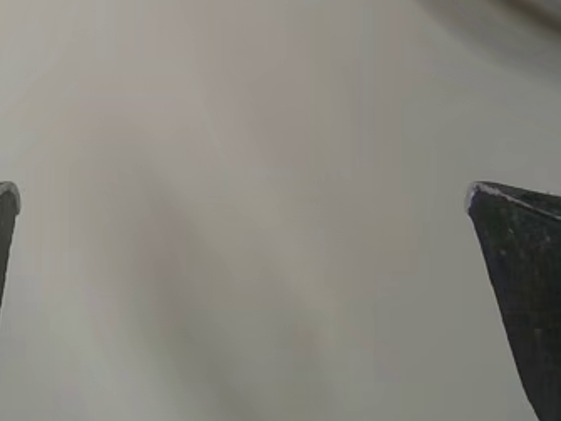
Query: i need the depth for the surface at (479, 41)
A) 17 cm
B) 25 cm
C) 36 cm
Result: A)
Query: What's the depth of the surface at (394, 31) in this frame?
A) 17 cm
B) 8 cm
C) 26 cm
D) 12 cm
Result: A)
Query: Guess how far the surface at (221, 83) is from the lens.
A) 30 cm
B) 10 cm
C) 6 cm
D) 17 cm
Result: D)
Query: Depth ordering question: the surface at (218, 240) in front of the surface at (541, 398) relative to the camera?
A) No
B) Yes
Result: A)
